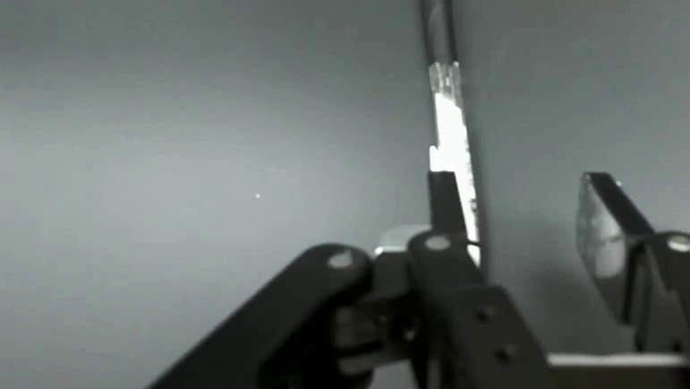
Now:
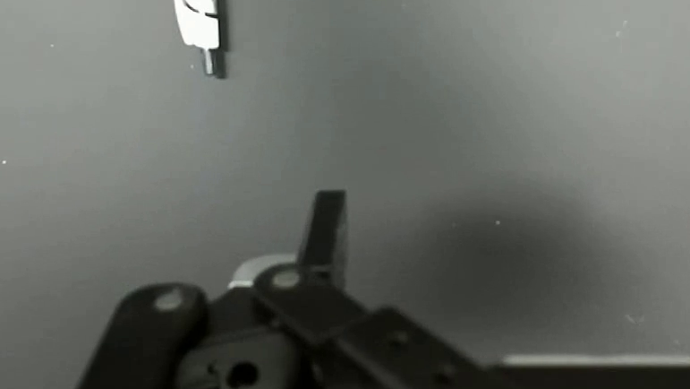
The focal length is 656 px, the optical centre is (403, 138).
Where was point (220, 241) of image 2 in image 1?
out of view
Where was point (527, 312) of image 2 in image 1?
out of view
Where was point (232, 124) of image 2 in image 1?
hidden
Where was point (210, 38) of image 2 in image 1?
hidden
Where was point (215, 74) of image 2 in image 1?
hidden
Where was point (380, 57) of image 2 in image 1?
hidden
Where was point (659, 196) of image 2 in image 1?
out of view
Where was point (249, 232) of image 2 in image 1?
out of view
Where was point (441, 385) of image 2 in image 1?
on the gripper
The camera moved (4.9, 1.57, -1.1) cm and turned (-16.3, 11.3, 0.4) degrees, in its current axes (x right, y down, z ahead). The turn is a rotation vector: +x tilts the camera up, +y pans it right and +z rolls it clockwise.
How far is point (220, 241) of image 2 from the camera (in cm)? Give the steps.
Match in image 1: out of view, so can't triangulate
Estimated depth ≈ 24.8 cm
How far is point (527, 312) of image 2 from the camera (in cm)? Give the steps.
Match in image 1: out of view, so can't triangulate
Estimated depth ≈ 24.7 cm
